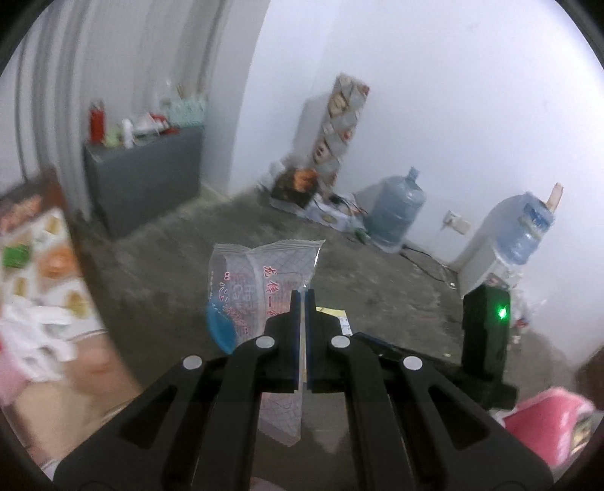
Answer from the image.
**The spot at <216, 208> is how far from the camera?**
1169mm, roughly.

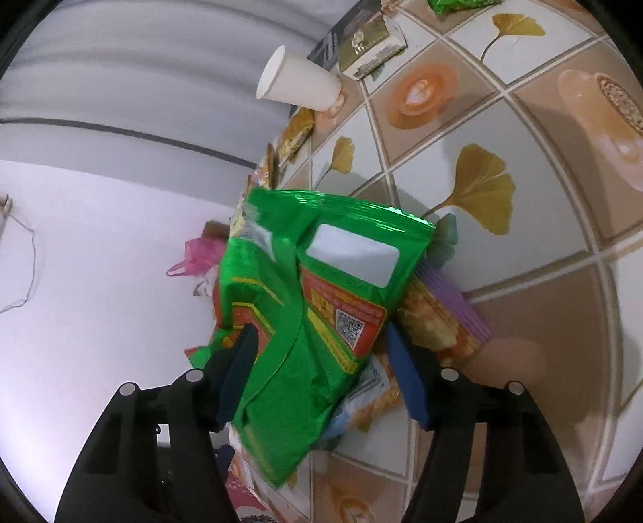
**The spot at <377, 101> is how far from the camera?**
181mm, roughly.

